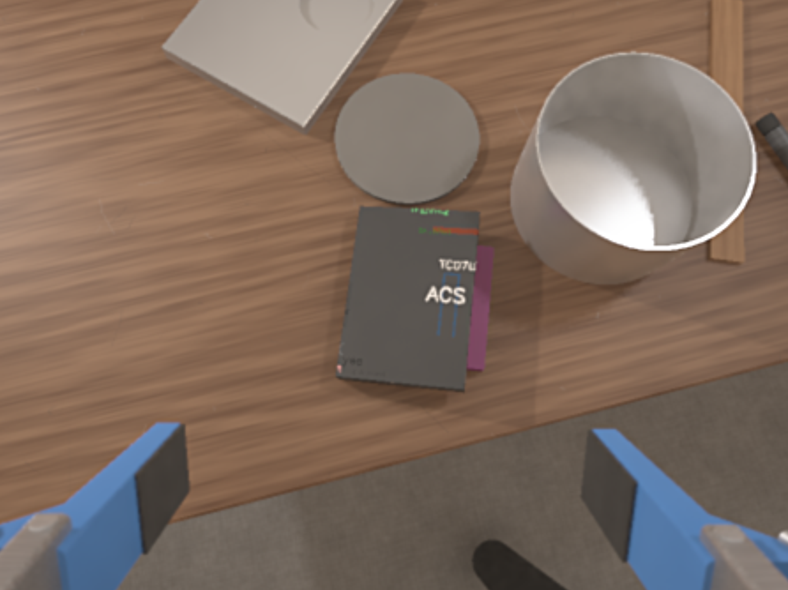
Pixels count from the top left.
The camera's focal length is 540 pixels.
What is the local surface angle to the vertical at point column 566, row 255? ~1°
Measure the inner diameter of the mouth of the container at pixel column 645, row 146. ~121 mm
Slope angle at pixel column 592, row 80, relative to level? ~90°
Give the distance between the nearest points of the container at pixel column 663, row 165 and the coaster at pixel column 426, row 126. ~28 mm
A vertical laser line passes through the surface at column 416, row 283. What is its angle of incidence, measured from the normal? ~9°
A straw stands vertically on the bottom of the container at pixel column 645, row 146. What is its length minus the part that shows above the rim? ~59 mm
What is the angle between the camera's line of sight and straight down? ~16°
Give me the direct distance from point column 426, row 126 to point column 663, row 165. ~163 mm
